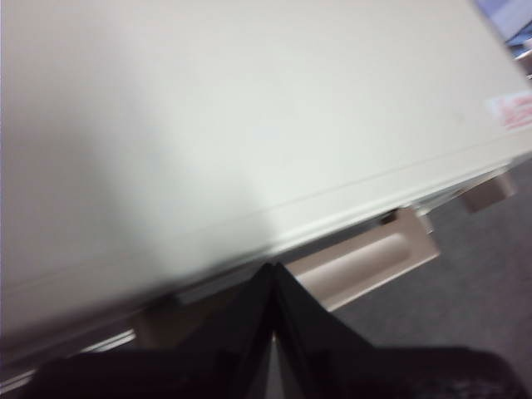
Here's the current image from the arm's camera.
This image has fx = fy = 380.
**If you spun the picture half a turn, which of the beige handle seen at (x=366, y=261) or the oven seen at (x=249, y=125) would sit higher in the frame?
A: the beige handle
B: the oven**
A

**After swapping the positions of the oven seen at (x=249, y=125) and the beige handle seen at (x=366, y=261) in an editor, which side of the oven seen at (x=249, y=125) is the beige handle seen at (x=366, y=261) on, right or left?
A: right
B: left**
B

**If a scanner moves across this frame left to right, which of the beige handle seen at (x=366, y=261) or the oven seen at (x=249, y=125) gets scanned earlier?
A: the beige handle
B: the oven**
B

**Turn the image a quarter turn counterclockwise. Which of the beige handle seen at (x=366, y=261) or the oven seen at (x=249, y=125) would then be further right?
A: the beige handle
B: the oven**
A

